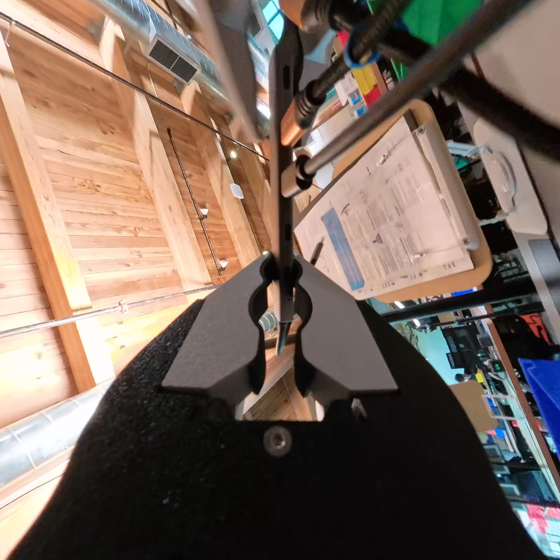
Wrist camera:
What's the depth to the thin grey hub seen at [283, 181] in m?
0.10
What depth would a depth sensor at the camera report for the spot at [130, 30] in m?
2.79
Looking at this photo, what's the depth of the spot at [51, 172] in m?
2.22
